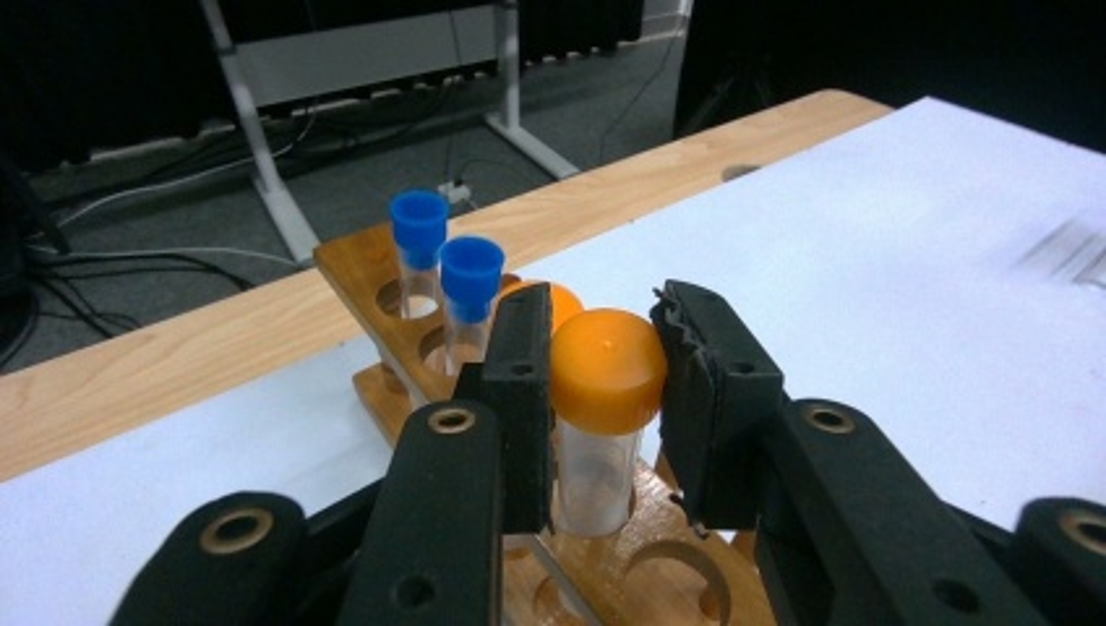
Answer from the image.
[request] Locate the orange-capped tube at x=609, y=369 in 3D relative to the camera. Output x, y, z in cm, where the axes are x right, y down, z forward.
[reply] (0.9, 0.8, 8.3)
